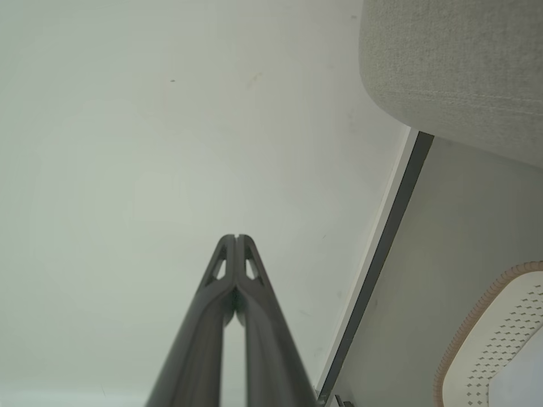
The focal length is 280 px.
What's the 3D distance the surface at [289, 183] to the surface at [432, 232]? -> About 35.4cm
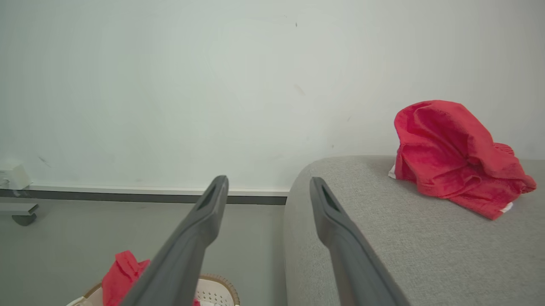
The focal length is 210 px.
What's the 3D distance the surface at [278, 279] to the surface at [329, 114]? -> About 50.6cm
